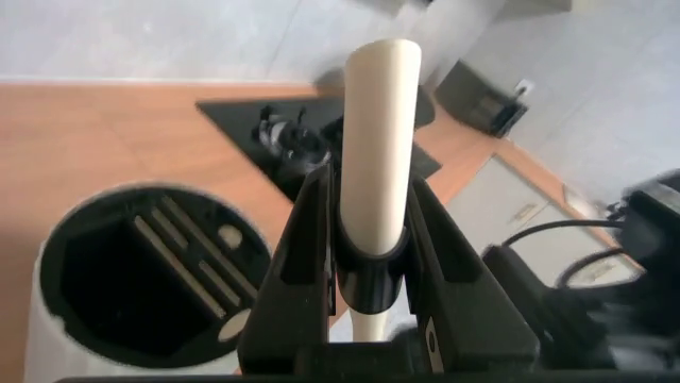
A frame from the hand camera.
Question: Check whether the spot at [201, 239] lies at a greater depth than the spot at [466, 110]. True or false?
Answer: False.

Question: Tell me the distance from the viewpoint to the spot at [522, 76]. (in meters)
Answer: 1.80

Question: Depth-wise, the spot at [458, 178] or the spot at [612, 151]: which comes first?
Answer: spot at [458, 178]

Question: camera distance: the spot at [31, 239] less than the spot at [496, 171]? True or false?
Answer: True.

